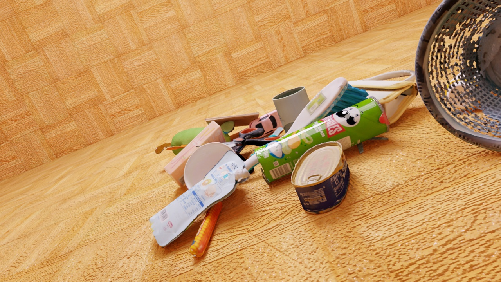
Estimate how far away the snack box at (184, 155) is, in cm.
83.5
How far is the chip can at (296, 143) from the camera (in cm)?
64.7
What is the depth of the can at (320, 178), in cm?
55.0
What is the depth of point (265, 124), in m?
0.971
